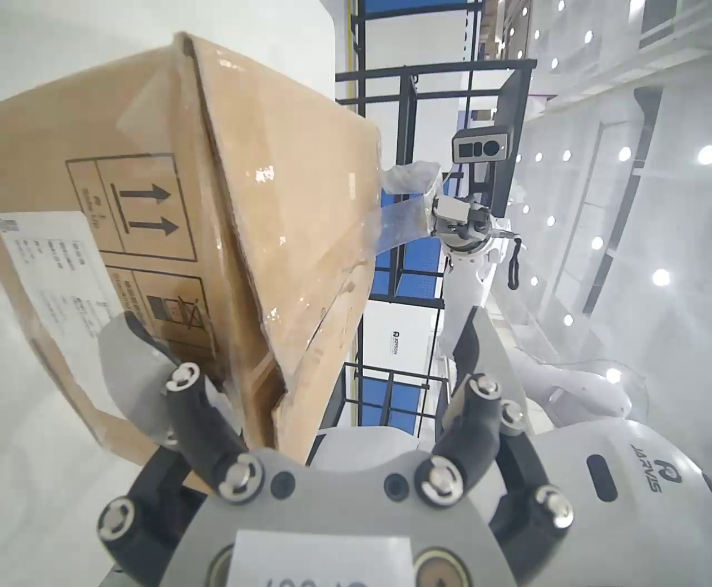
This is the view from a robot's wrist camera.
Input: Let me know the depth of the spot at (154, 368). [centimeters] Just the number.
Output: 7
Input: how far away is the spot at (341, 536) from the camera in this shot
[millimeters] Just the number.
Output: 49
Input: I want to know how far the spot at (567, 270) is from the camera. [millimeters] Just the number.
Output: 4735
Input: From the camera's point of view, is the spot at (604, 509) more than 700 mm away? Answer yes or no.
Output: No
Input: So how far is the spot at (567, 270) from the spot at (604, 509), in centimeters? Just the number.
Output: 593
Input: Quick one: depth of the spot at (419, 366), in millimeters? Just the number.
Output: 3590
